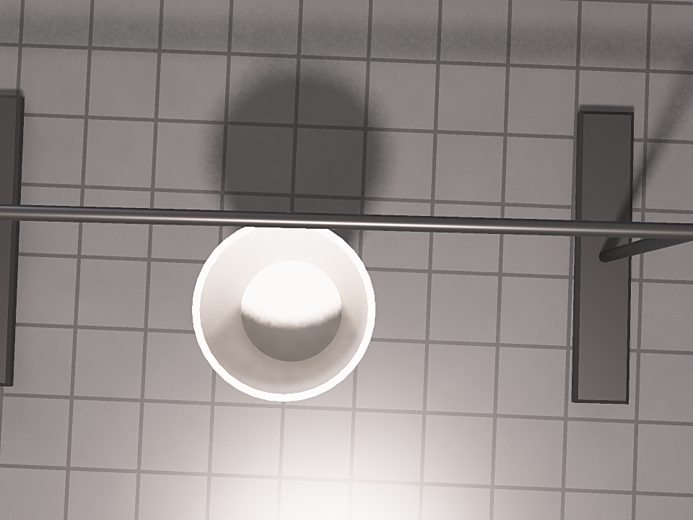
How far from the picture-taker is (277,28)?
75.5cm

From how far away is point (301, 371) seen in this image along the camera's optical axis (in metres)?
0.61

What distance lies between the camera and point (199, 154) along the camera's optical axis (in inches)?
29.61

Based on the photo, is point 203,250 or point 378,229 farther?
point 203,250

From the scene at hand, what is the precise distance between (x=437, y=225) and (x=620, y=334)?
0.766 feet

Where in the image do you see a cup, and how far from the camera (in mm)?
[284, 311], 636 mm

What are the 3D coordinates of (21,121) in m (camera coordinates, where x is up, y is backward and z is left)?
(0.076, -0.746, 0.180)

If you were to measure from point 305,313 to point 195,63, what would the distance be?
0.19 meters

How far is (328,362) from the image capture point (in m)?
0.60

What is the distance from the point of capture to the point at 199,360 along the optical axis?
746 millimetres

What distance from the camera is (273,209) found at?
75.0cm

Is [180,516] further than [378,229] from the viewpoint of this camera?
Yes

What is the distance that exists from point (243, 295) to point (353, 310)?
6.2 cm

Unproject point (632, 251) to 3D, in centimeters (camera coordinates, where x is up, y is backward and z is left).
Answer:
(0.4, -65.2, -13.8)

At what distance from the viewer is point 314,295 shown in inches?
25.05

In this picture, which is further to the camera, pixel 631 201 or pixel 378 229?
pixel 631 201

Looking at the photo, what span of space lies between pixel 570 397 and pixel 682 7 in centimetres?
22.7

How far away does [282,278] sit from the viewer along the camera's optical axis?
63.7cm
